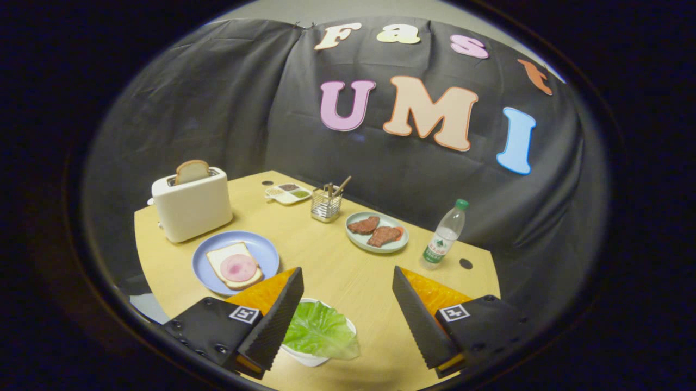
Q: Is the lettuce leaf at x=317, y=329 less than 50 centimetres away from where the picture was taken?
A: yes
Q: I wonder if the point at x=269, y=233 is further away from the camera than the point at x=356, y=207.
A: no
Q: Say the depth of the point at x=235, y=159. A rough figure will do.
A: Estimated at 88 centimetres.
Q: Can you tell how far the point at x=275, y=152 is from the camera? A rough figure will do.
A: The depth is 100 centimetres.
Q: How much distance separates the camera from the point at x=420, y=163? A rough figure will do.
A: Somewhere near 67 centimetres.
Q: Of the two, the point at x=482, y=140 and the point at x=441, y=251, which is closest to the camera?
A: The point at x=441, y=251 is closer.
